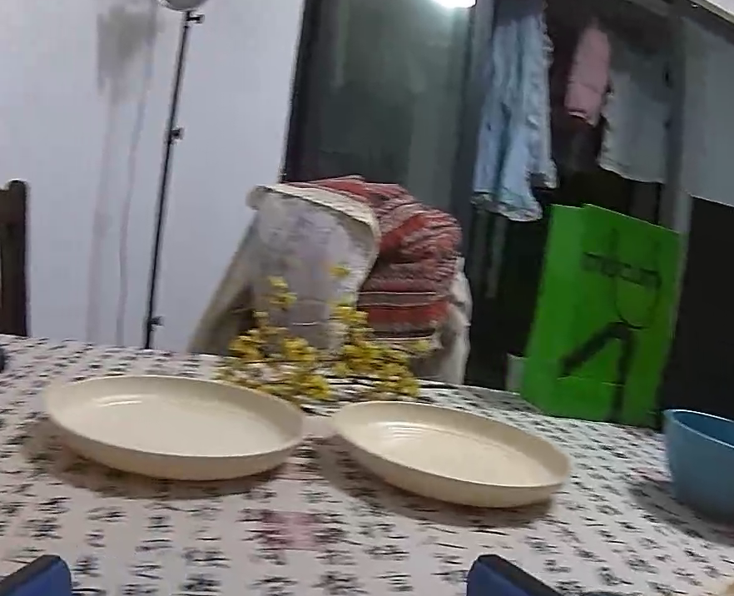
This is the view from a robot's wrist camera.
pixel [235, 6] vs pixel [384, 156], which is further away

Pixel [384, 156]

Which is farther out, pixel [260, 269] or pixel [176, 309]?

Pixel [176, 309]

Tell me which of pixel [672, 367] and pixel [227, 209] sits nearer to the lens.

Pixel [672, 367]

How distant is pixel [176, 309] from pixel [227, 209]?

0.37 metres

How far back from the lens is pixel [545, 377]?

0.81 metres

